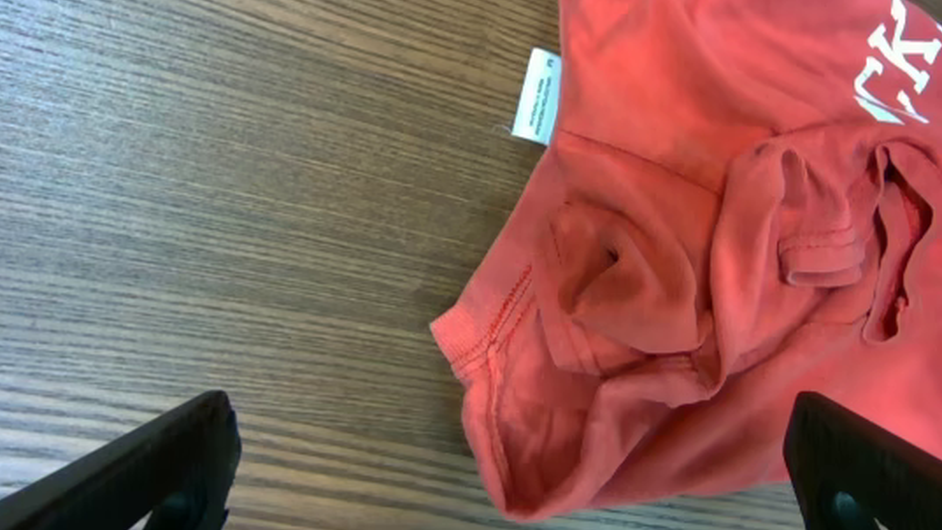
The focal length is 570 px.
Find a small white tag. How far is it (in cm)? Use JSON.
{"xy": [537, 111], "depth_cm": 20.8}
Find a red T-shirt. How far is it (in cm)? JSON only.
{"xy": [755, 253], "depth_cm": 20.5}
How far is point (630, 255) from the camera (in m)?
0.20
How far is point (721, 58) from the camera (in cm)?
22.2
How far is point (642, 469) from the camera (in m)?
0.21
